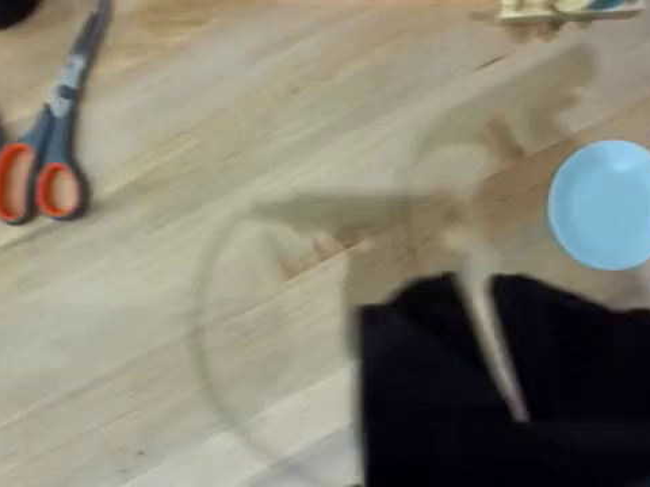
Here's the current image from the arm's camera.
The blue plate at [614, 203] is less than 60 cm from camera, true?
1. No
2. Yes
2. Yes
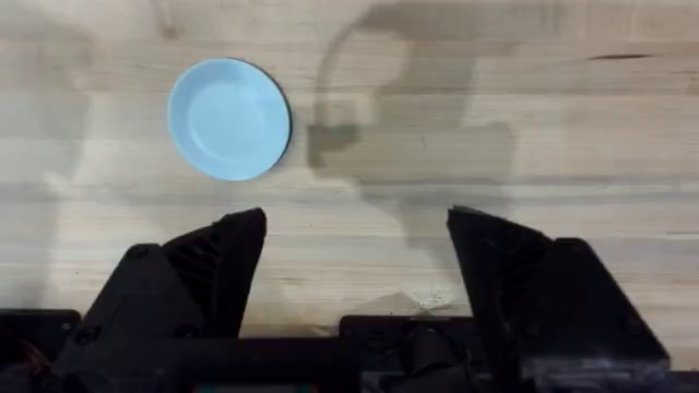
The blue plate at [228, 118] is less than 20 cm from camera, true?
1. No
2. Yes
1. No
